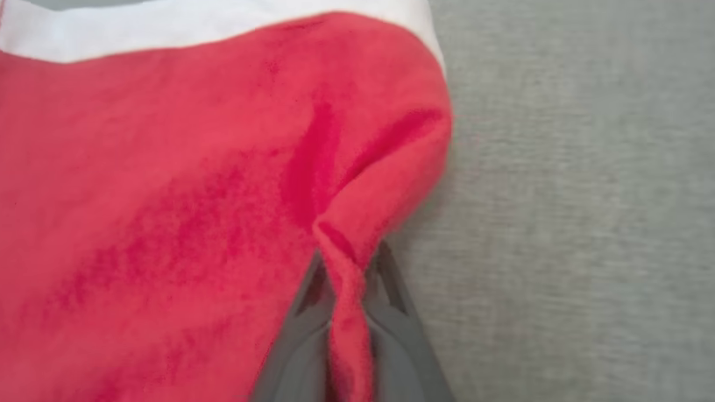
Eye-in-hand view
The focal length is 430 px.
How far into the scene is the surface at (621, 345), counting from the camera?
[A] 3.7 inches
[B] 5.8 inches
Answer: [A] 3.7 inches
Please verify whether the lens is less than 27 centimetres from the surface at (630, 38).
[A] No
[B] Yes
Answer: [B] Yes
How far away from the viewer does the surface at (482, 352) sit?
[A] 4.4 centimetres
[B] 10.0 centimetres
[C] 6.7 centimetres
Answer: [B] 10.0 centimetres
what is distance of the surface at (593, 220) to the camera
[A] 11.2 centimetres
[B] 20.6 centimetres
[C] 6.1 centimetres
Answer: [A] 11.2 centimetres
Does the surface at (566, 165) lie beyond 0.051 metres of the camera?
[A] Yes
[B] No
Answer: [A] Yes
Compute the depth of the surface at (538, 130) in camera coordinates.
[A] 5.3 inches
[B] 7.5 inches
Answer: [A] 5.3 inches
